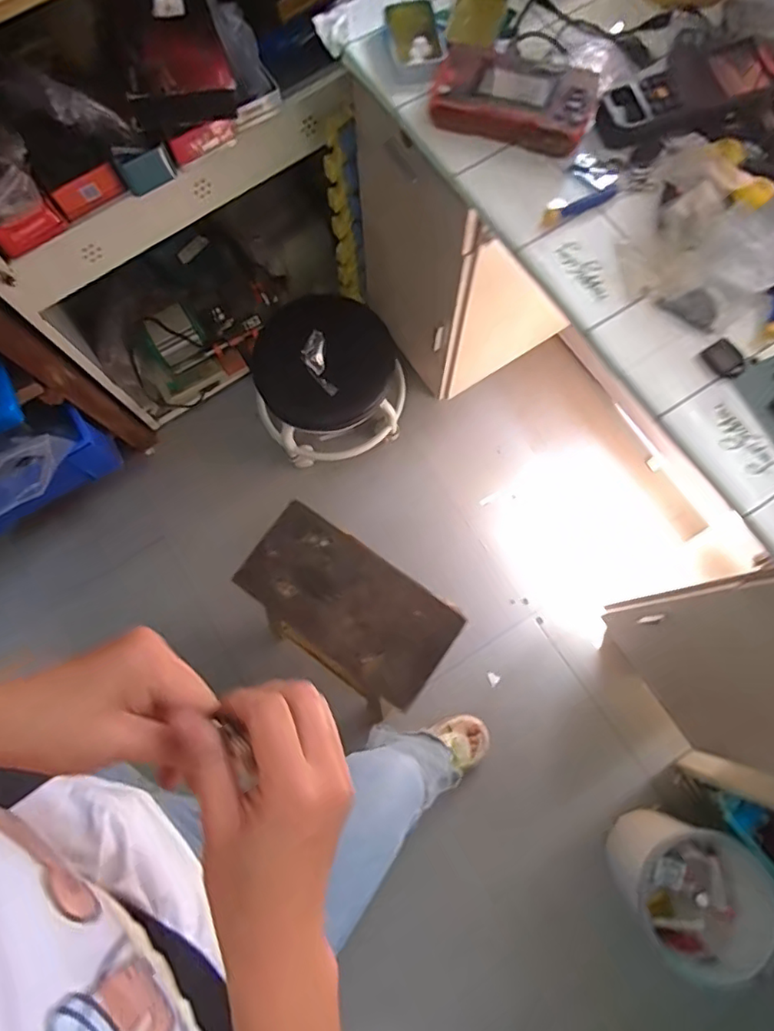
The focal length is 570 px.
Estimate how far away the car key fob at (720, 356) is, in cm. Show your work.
Edge pixels: (711, 343), (737, 377)
True size ~ 4.2 cm
Size in pixels = sqrt((737 - 711)**2 + (377 - 343)**2) = 43 px
Distance from the camera = focal length * true size / size in pixels = 570 * 4.2 / 43 = 55.7 cm
